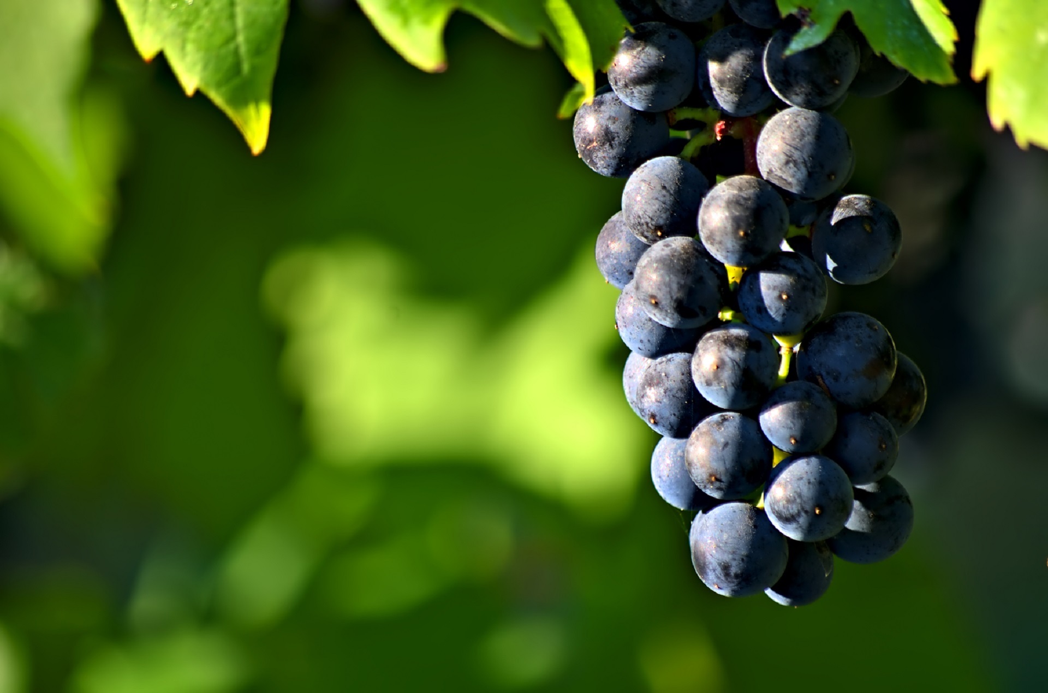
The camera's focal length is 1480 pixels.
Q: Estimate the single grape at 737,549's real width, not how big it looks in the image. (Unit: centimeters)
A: 1.4
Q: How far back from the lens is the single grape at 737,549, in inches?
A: 8.5
